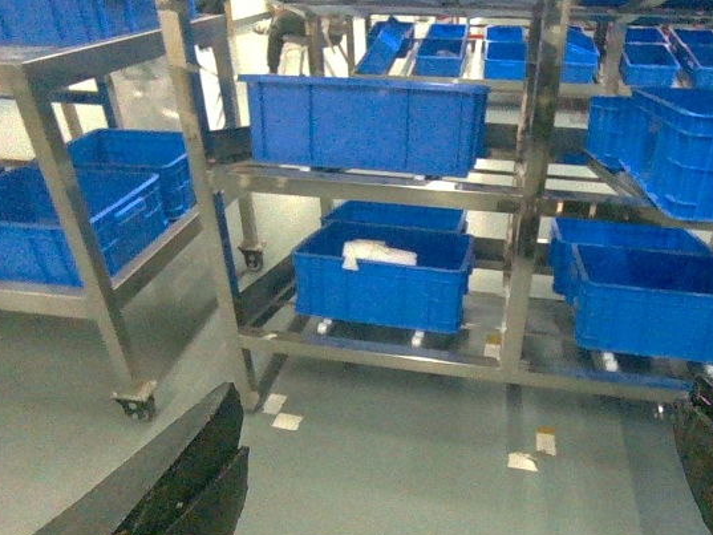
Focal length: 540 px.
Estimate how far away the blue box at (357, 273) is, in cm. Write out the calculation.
Physical size ~ 41.2 cm
Opposite edges: (295, 267), (466, 284)
Size in pixels = sqrt((466 - 295)**2 + (284 - 267)**2) = 172 px
Depth = focal length * physical size / size in pixels = 540 * 41.2 / 172 = 129.3 cm
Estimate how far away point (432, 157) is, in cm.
102.9
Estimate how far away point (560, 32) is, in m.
0.831
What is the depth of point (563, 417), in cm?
142.2
